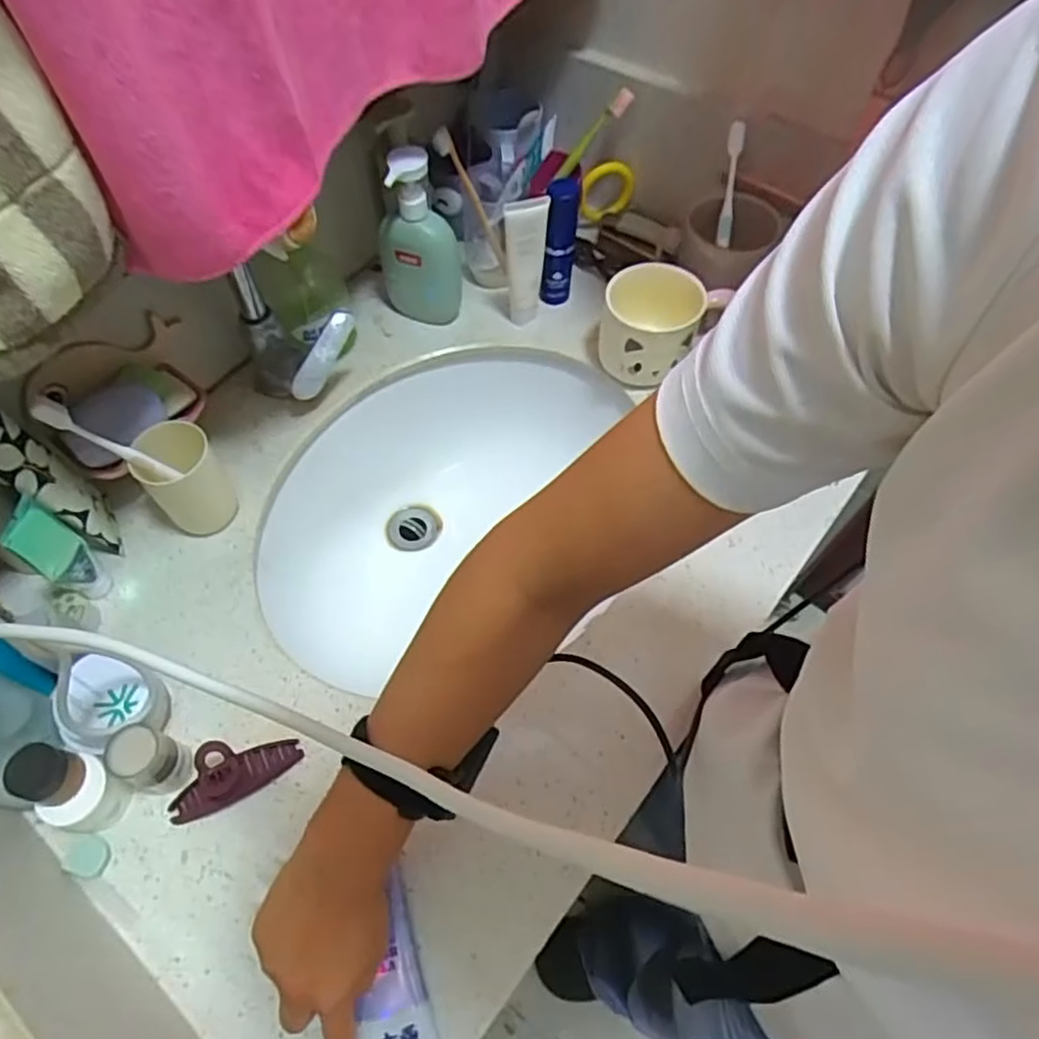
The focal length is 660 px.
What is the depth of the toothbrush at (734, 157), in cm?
65.4
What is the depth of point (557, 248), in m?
0.674
